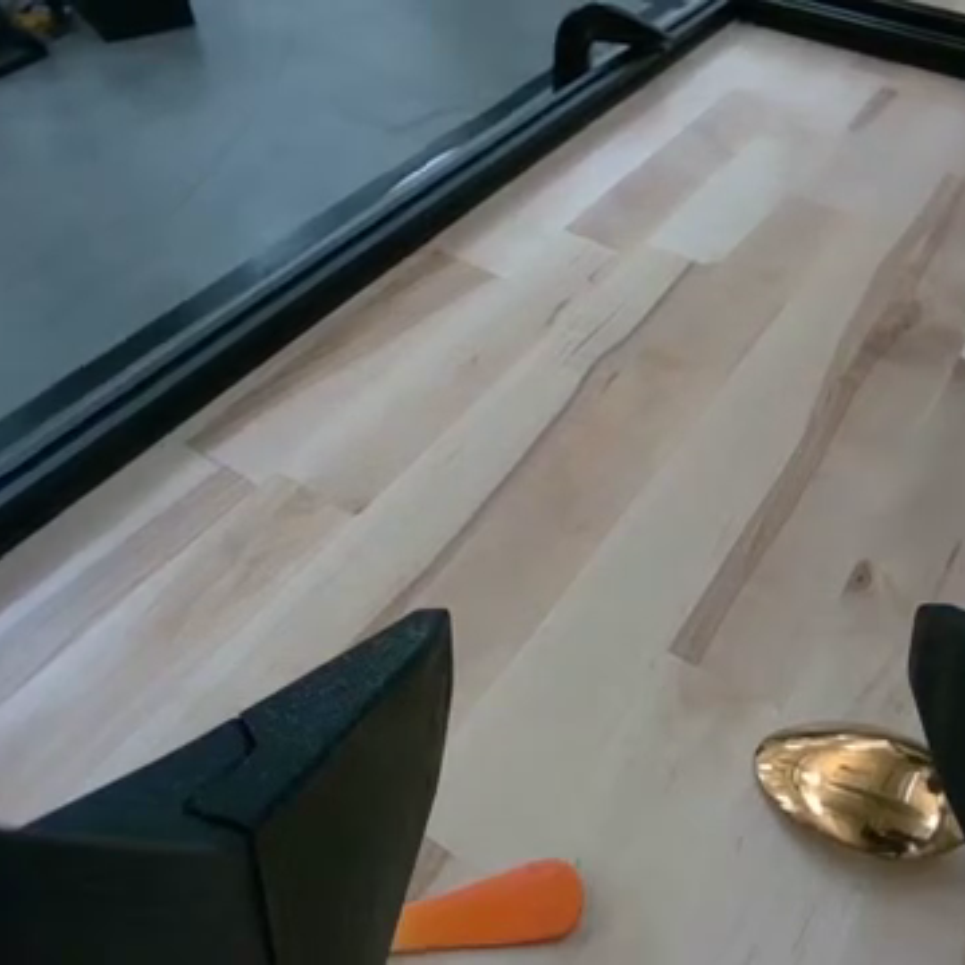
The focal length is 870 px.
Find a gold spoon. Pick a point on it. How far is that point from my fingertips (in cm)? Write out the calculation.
Where the fingertips would meet: pixel (686, 643), depth ≈ 11.0 cm
Gold spoon: pixel (845, 776), depth ≈ 27.2 cm
Forward = object depth − fingertip depth = 27.2 − 11.0 = 16.2 cm
Right of the fingertips ≈ 6.5 cm
Down from the fingertips ≈ 7.0 cm
Straight-line distance = √(forward² + right² + down²) = √(16.2² + 6.5² + 7.0²) = 18.8 cm
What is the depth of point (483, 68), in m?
2.739
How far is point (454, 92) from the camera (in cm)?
262.3
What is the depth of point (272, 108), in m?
2.524
